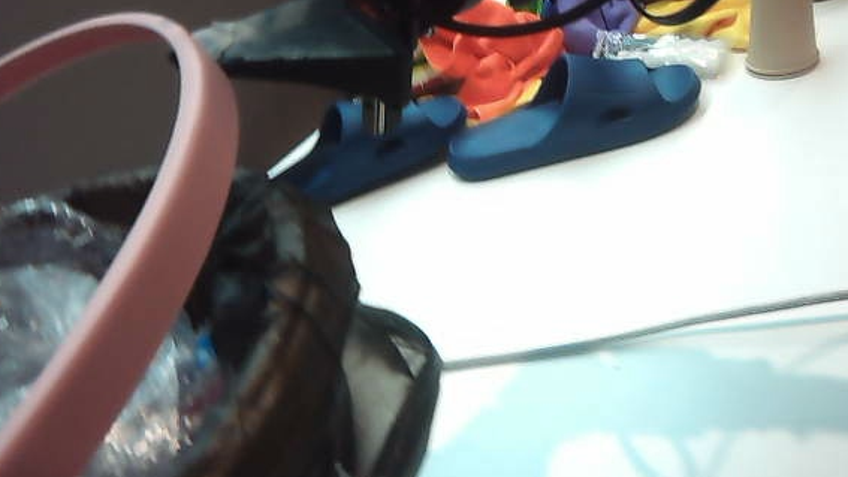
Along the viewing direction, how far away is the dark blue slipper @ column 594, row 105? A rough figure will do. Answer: It's roughly 70 cm from the lens.
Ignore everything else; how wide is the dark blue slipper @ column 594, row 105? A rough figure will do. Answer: My estimate is 11 cm.
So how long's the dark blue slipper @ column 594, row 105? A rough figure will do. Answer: 26 cm.
